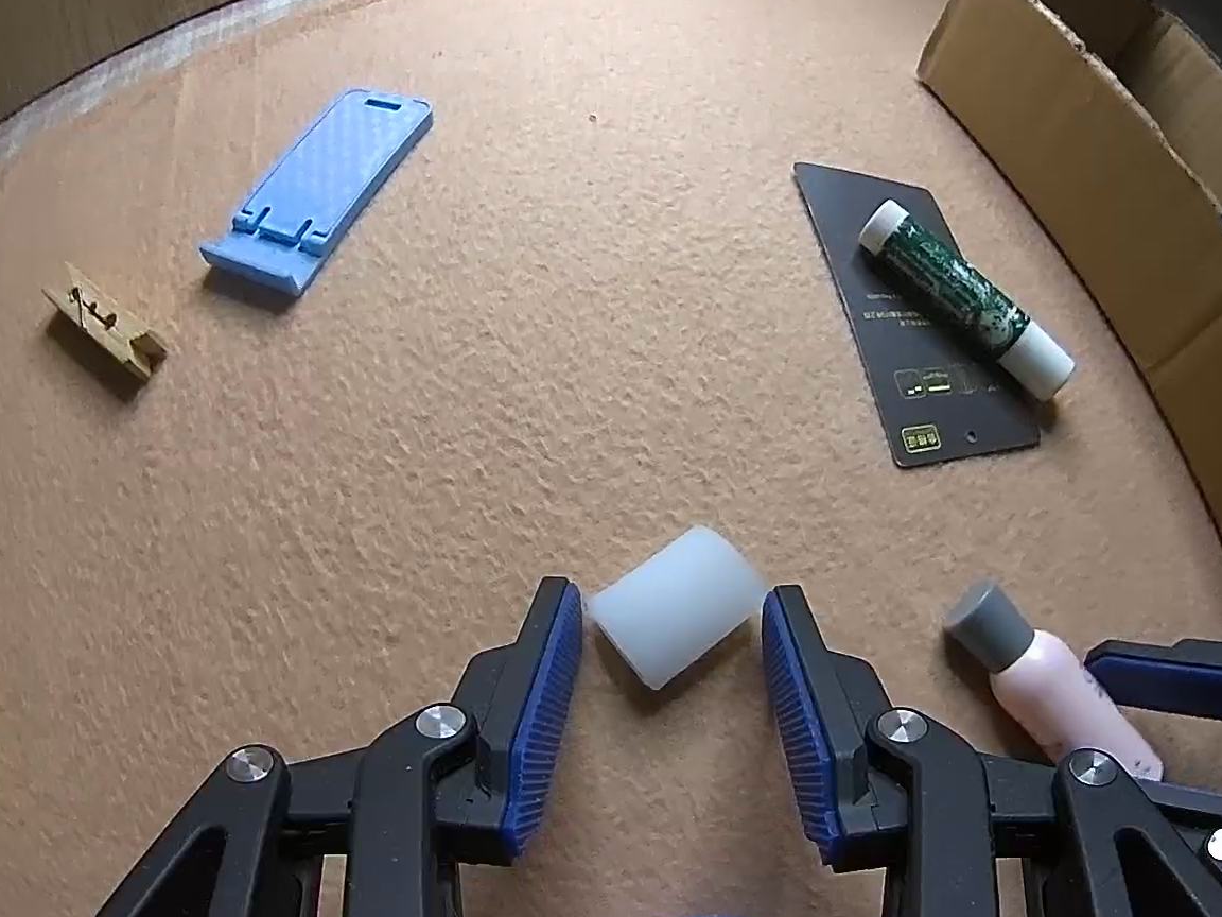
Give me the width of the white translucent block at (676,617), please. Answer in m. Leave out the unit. 0.022
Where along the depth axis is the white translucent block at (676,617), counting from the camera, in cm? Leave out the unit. 12.1
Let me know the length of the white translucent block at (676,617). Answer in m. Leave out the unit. 0.031
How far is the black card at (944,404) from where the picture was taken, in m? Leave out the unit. 0.165
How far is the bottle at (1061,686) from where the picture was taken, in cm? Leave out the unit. 11.7
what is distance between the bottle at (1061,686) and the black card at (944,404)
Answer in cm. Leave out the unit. 8.0
